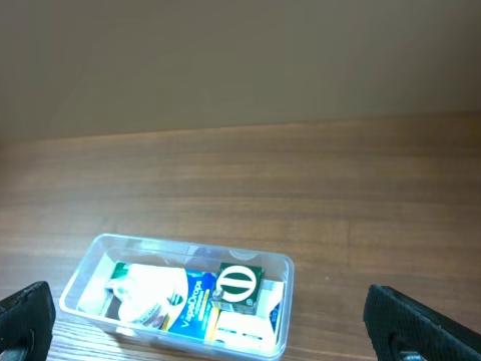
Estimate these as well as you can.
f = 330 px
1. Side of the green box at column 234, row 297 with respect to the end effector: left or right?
right
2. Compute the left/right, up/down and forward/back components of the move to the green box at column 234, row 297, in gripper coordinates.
right 2.2 cm, down 25.5 cm, forward 26.1 cm
